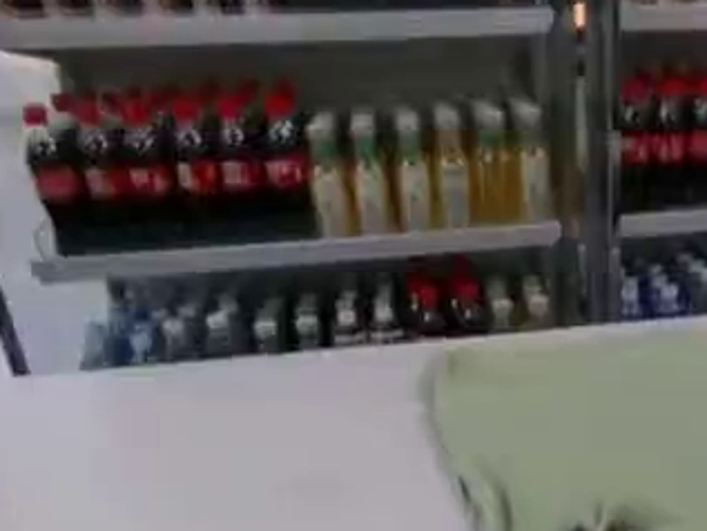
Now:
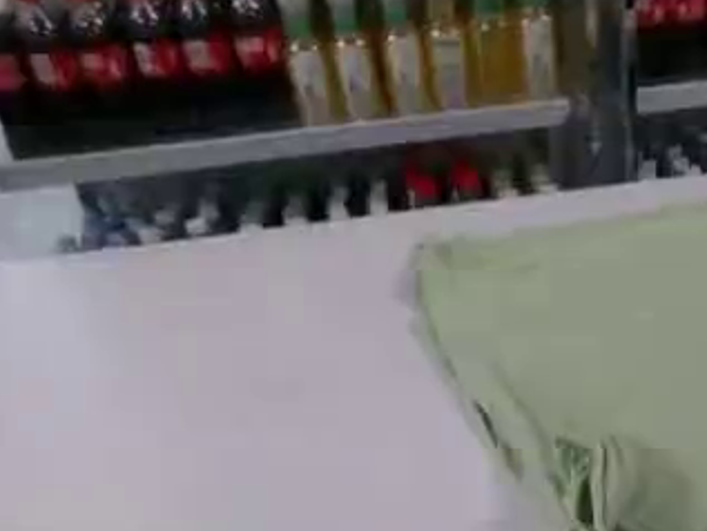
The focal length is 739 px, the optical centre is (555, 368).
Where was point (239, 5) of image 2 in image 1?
[273, 133]
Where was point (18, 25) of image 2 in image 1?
[79, 142]
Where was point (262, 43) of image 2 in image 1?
[290, 165]
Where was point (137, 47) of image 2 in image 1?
[180, 166]
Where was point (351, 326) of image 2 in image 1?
[361, 443]
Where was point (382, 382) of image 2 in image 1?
[384, 492]
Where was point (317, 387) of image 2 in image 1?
[334, 494]
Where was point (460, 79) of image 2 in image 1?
[464, 202]
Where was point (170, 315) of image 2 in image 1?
[215, 426]
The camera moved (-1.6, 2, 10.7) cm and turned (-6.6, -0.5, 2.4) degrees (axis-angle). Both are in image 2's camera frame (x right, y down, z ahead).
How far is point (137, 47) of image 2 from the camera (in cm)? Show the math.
In image 1: (180, 166)
Lens distortion: small
With the camera's turn undone = (180, 166) rotated by (6.6, 0.5, -2.4) degrees = (164, 89)
Shift in y = 89 - 47 = 42 px
Pixels from centre = 89 - 368 = -279 px
Depth = (focal length * move down - pixels from centre * move ahead) / shift = (739 * 2 - (-279) * 10.7) / 42 = (1478 - (-2985.3)) / 42 = 4463.3 / 42 = 106.3 cm
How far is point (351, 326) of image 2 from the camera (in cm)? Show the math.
In image 1: (361, 443)
Lens distortion: small
With the camera's turn undone = (361, 443) rotated by (6.6, 0.5, -2.4) degrees = (370, 365)
Shift in y = 365 - 326 = 39 px
Pixels from centre = 365 - 368 = -3 px
Depth = (focal length * move down - pixels from centre * move ahead) / shift = (739 * 2 - (-3) * 10.7) / 39 = (1478 - (-32.1)) / 39 = 1510.1 / 39 = 38.7 cm
